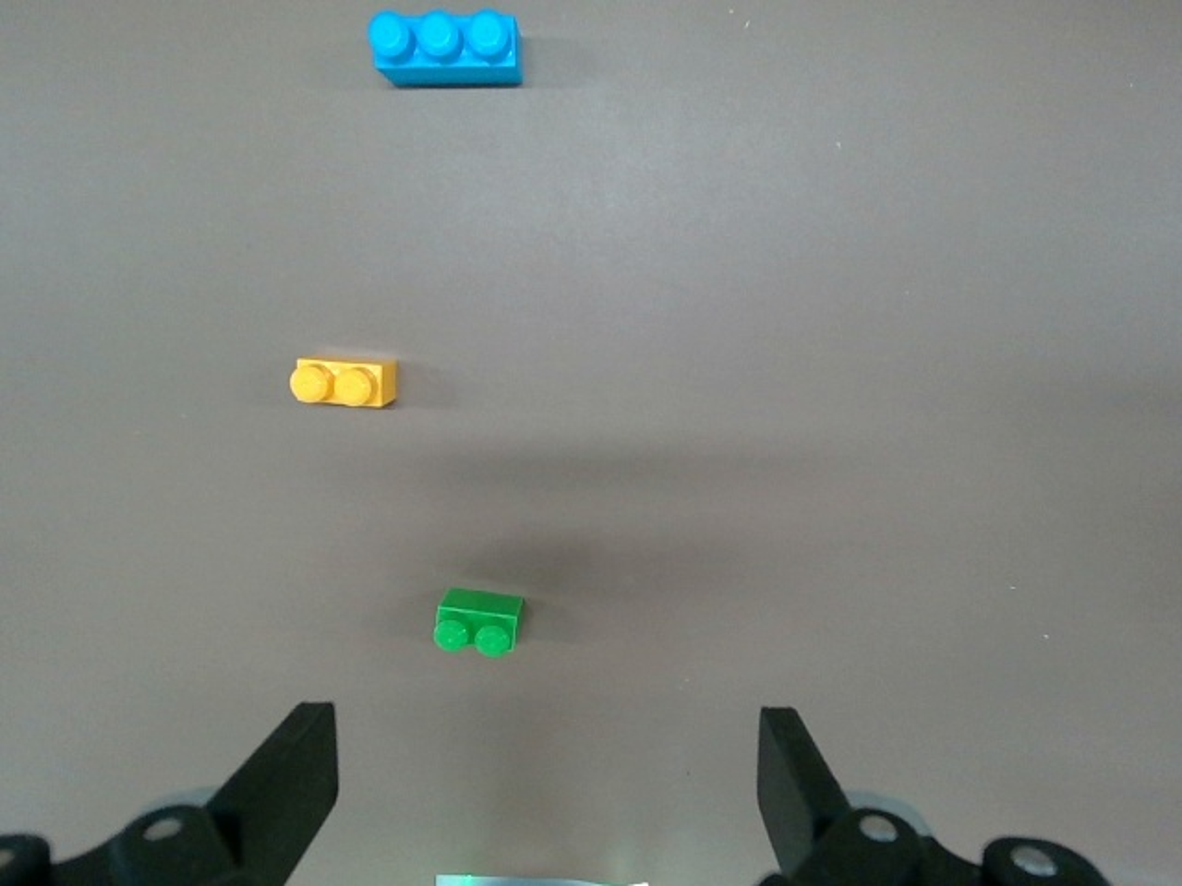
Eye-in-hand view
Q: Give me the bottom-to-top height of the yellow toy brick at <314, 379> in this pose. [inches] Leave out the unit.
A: 1.7
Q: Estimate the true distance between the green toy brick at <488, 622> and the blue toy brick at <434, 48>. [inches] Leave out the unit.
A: 15.7
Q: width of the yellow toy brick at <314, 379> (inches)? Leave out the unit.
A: 1.3
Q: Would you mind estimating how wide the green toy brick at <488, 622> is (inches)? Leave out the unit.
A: 1.6
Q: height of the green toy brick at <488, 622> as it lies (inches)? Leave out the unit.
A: 2.0
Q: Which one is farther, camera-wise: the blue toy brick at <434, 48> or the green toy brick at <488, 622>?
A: green toy brick
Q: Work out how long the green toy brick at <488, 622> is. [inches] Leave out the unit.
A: 2.5
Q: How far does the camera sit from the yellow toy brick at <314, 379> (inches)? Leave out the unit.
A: 19.9
